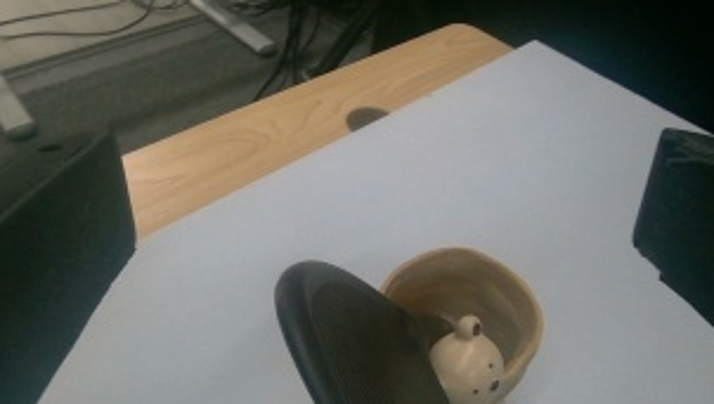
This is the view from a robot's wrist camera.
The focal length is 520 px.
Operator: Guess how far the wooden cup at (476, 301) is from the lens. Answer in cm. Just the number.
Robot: 26.0
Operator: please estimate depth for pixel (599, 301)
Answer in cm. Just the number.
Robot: 33.9
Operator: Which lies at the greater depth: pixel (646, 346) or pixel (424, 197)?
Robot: pixel (424, 197)
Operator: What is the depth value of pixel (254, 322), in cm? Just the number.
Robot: 29.1
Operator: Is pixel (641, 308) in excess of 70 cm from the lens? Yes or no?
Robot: No
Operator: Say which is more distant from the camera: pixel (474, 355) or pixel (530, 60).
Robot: pixel (530, 60)
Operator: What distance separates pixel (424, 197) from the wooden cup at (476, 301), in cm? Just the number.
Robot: 13.5
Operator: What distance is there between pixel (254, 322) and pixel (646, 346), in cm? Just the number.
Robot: 24.0
